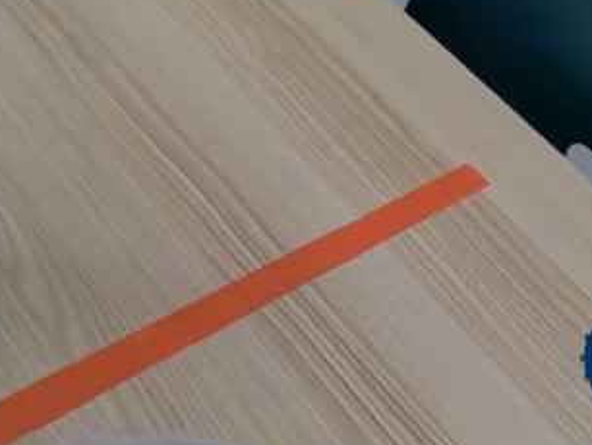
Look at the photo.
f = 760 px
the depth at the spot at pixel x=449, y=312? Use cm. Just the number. 39.7
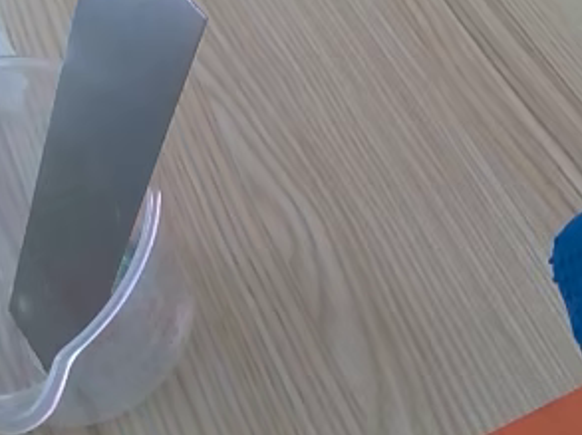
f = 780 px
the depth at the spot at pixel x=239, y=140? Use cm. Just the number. 29.9
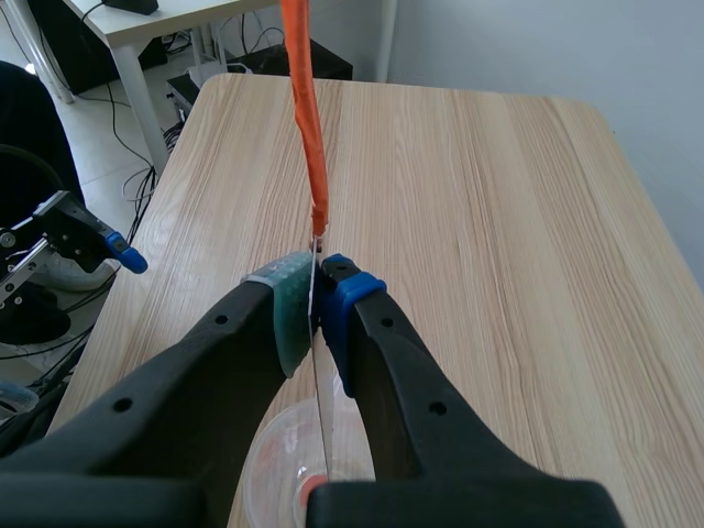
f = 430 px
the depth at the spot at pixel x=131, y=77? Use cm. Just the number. 78.9
